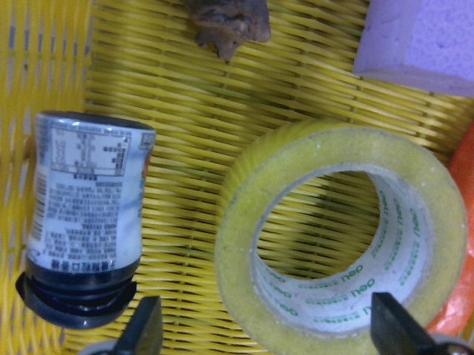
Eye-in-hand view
What's the distance from the claw tips to the tape at (x=412, y=260) in centimeters? No need to be exact.
Answer: 7 cm
